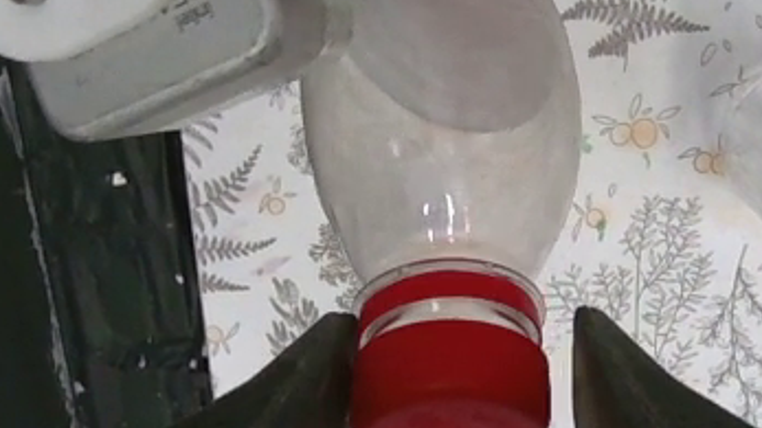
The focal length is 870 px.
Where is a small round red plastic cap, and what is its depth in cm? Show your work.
Location: (451, 398)
Edges: (352, 398), (550, 398)
Apparent size = 550 − 352 = 198 px
True size ≈ 3.0 cm
Depth = focal length × true size ÷ apparent size = 870 × 3.0 ÷ 198 = 13.2 cm
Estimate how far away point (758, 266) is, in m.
0.387
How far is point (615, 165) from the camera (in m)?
0.370
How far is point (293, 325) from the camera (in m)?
0.400
